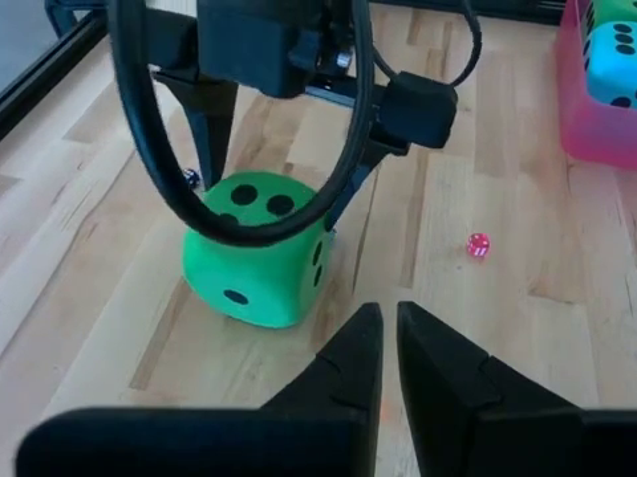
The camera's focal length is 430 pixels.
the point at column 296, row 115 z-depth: 44.6 cm
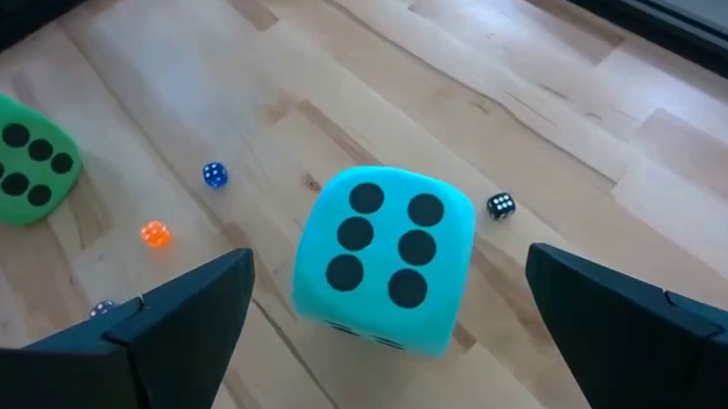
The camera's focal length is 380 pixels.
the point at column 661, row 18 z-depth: 29.0 cm
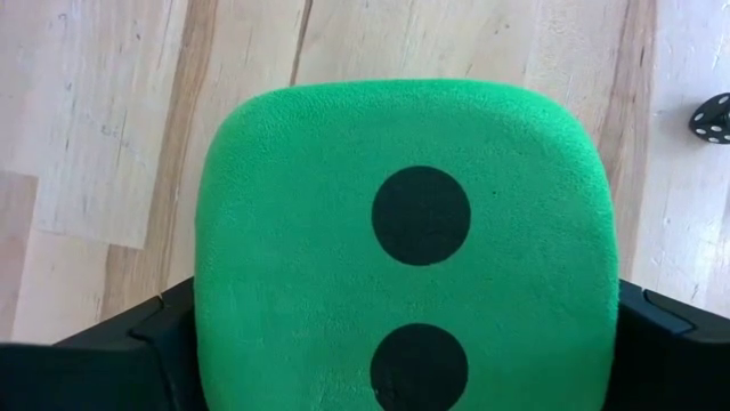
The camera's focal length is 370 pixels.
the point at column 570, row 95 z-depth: 14.2 cm
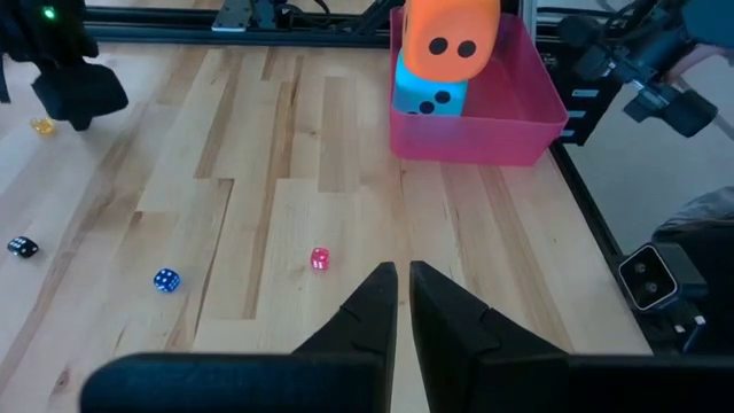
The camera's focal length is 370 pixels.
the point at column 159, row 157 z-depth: 40.4 cm
